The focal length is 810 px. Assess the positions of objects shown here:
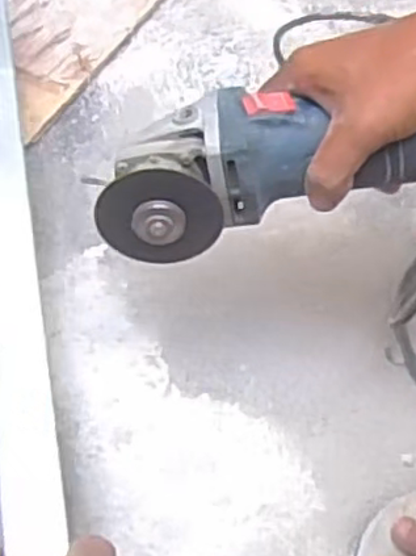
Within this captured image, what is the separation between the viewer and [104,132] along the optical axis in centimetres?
72.5

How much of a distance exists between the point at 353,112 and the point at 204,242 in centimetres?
11.0

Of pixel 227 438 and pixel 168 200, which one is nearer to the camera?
pixel 168 200

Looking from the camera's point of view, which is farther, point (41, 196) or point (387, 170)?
point (41, 196)

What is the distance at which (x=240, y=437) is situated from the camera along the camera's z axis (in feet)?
1.880

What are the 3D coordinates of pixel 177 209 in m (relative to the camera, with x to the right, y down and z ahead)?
(-0.017, -0.038, 0.442)

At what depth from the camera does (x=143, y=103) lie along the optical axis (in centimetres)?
75.1

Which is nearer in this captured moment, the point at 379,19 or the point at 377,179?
the point at 377,179

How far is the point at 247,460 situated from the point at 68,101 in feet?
1.192

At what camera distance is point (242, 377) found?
0.595 meters

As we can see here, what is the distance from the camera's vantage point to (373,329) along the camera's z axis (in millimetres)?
625

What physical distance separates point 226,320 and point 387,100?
0.833 ft

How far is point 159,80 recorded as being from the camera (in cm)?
76.5

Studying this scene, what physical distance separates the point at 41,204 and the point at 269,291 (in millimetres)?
205

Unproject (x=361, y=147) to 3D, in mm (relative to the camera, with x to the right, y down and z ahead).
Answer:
(81, -69, 425)

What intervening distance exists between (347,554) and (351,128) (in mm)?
272

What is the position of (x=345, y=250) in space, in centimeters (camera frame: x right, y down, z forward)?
(11.1, -2.4, 66.5)

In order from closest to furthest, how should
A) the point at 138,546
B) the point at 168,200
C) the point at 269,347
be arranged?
the point at 168,200 → the point at 138,546 → the point at 269,347

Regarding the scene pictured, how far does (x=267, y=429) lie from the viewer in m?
0.578

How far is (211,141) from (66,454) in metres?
0.245

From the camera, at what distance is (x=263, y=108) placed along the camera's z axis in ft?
1.462

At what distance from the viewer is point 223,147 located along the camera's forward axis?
0.441 meters

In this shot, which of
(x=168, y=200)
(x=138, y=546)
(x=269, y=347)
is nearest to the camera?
(x=168, y=200)
